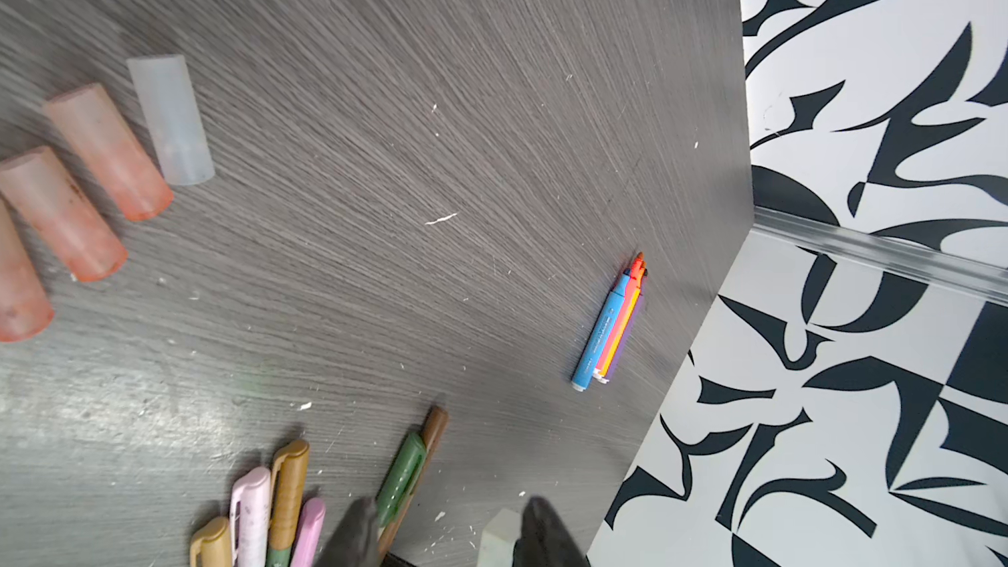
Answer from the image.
I'm about to grab one of the pen caps. How wide is it? Answer in a sentence. -> I'd estimate 0.6in.
